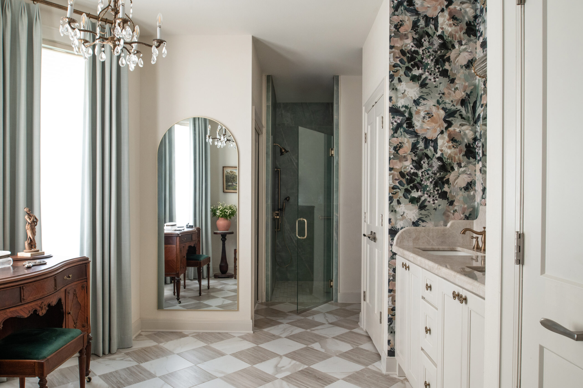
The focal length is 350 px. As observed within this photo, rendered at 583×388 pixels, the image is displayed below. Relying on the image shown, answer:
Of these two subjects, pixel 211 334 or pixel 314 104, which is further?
pixel 314 104

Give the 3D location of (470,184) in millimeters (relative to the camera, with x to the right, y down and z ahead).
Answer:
(1228, -67, 2377)

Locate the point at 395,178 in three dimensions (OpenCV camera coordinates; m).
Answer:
(0.72, -0.11, 2.39)

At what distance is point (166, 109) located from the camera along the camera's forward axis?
10.6ft

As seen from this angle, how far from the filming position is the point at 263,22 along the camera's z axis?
2.97 m

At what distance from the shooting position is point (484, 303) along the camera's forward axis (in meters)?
1.27

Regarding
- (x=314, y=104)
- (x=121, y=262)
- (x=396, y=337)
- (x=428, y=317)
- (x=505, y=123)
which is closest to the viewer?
(x=505, y=123)

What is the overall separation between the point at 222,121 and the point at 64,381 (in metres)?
2.30

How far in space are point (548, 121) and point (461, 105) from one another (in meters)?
1.54

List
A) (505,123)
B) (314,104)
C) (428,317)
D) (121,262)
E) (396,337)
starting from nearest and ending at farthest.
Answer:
(505,123)
(428,317)
(396,337)
(121,262)
(314,104)

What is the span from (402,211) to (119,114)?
237 cm

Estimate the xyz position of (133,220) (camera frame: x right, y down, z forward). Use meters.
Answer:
(-1.43, 0.24, 3.14)

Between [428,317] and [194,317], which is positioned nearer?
[428,317]

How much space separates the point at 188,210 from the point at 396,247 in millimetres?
1903

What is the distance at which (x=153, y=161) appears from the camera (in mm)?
3258

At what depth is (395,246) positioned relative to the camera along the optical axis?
2359 millimetres

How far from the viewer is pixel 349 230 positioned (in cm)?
427

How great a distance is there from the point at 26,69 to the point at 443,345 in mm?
2895

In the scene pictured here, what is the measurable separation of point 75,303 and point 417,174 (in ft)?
7.86

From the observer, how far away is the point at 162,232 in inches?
127

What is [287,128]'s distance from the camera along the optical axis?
5.30 m

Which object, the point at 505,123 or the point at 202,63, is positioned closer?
the point at 505,123

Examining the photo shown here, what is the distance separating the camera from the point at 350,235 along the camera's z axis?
14.0 ft
